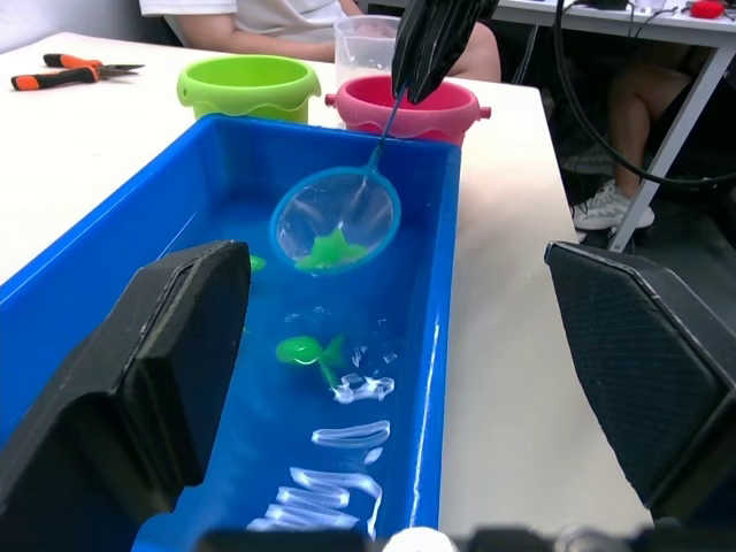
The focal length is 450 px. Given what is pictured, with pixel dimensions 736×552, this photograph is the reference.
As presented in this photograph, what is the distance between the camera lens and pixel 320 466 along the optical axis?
0.196m

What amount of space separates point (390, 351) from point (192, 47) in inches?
31.33

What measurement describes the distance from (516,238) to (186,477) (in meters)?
0.340

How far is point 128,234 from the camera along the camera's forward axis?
0.251 m

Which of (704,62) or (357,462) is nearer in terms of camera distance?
(357,462)

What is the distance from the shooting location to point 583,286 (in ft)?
0.274

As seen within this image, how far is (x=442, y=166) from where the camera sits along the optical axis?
0.283m

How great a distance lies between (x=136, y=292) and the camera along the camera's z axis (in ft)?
0.217

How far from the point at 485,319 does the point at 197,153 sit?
224 mm

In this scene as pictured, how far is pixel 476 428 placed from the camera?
0.224m

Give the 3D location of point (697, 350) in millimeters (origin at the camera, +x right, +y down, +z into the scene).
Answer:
(44, 10, 58)

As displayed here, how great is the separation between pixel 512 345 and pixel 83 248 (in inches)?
9.40

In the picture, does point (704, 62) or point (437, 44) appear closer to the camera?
point (437, 44)

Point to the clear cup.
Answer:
(365,39)

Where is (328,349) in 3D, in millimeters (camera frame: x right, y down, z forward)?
(-20, 38, 240)

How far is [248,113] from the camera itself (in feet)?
1.091

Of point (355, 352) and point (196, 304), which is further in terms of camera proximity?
point (355, 352)

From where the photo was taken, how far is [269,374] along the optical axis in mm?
227
